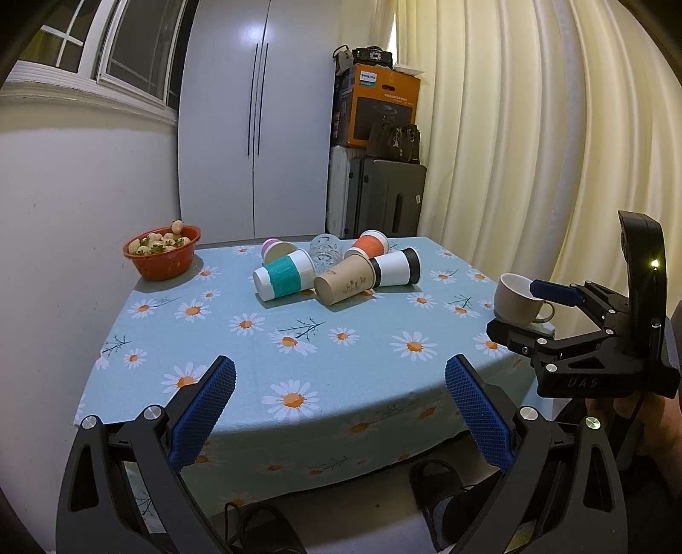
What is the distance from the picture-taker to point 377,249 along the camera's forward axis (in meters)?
0.545

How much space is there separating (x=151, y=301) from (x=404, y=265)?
18.64 inches

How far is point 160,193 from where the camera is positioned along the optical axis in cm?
113.2

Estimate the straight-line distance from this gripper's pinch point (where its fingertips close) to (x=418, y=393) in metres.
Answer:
0.205

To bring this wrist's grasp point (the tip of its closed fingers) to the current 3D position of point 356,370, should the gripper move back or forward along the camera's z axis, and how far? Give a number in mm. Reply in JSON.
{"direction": "forward", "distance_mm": 181}

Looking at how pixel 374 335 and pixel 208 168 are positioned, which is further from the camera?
pixel 208 168

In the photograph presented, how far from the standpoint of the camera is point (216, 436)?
212 millimetres

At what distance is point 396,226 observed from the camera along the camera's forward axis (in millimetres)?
1435

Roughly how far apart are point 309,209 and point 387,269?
4.613 ft

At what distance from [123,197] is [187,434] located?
3.588ft

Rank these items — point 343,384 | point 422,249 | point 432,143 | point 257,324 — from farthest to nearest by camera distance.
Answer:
point 432,143, point 422,249, point 257,324, point 343,384

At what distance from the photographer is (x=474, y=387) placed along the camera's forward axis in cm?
8.4

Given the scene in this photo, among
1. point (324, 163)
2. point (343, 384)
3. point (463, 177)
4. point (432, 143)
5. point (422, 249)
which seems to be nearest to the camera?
point (343, 384)

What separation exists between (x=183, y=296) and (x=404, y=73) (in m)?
1.650

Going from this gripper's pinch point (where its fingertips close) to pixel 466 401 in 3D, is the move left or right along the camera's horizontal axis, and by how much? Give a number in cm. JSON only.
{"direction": "right", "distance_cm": 4.9}

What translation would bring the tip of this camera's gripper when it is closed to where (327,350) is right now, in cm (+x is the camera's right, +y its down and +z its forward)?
(-2.0, 5.1, 21.1)

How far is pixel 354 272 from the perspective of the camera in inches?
16.87

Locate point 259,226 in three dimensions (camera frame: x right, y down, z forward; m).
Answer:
(-0.559, -0.398, 1.693)

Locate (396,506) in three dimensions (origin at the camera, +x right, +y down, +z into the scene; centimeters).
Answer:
(12.6, 51.5, 44.3)

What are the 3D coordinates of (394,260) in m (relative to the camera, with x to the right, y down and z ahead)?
(0.095, -0.045, 0.477)

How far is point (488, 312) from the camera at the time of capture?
44.4 cm

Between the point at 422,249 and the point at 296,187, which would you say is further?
the point at 296,187

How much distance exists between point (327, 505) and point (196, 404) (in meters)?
0.591

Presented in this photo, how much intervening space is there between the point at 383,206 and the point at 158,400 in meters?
1.335

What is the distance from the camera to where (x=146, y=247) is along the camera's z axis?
0.400m

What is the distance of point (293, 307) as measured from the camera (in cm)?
41.9

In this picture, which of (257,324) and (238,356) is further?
(257,324)
